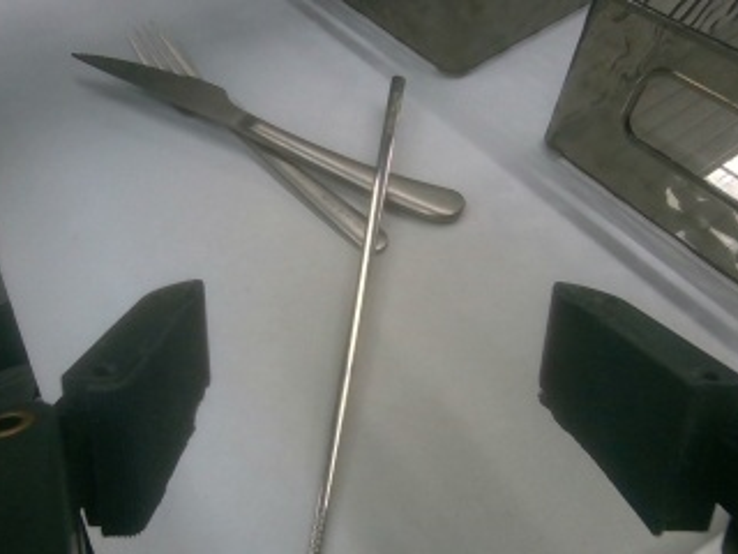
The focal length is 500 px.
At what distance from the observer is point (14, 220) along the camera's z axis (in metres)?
0.227

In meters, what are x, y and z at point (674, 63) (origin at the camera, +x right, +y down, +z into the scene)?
(0.102, -0.072, 0.176)

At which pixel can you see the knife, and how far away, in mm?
(303, 144), 237 mm

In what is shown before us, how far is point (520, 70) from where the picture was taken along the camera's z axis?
0.917 ft

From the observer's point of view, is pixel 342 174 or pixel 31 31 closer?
pixel 342 174

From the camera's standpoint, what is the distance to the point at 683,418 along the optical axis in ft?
0.232

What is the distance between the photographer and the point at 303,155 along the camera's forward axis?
23.5cm

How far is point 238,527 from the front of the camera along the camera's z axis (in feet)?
0.519

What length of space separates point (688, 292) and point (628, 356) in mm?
151

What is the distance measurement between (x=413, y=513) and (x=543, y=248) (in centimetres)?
11.9

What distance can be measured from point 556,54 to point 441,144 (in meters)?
0.097

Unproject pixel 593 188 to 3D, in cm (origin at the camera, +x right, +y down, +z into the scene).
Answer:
(10.1, -4.0, 23.4)

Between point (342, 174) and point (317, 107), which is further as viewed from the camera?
point (317, 107)

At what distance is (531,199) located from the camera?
231mm

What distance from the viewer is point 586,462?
6.71 inches

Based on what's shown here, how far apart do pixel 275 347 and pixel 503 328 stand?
0.288ft

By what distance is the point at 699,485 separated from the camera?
7.3cm

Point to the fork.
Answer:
[155,49]

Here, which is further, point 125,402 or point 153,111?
point 153,111
